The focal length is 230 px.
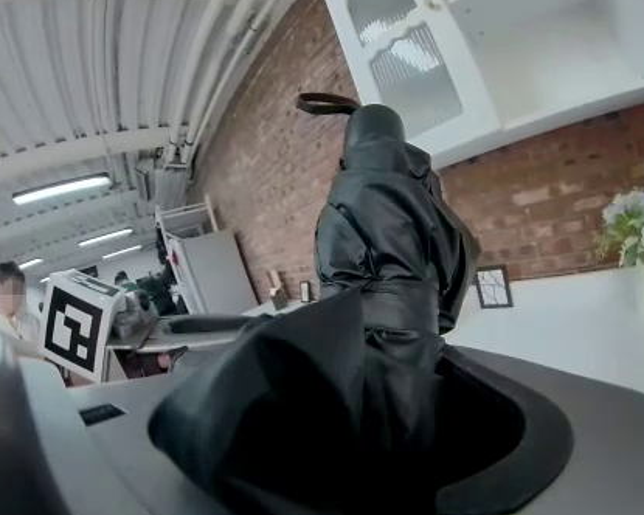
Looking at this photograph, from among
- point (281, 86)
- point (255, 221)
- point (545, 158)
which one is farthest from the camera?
point (255, 221)

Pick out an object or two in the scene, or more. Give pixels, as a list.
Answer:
- umbrella (377, 241)

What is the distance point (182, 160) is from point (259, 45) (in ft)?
5.70

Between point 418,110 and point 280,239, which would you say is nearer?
point 418,110

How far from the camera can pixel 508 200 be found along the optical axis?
1.850 feet

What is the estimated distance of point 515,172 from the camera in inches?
20.36

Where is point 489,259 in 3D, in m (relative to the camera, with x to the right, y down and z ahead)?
(0.568, 0.021, 0.674)

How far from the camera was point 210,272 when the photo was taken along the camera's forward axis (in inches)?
84.33

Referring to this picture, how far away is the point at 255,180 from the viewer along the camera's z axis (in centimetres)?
174.7

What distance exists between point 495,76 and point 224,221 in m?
2.66

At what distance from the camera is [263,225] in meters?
1.86

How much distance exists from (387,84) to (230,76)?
1.57m

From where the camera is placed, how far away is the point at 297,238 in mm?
1543

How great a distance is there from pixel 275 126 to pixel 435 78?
3.946ft

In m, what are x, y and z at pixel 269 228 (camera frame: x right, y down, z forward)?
(-0.401, -0.211, 1.799)

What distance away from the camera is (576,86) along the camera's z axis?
0.26 metres

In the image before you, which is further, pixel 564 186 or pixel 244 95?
pixel 244 95

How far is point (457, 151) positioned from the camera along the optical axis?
1.416 ft
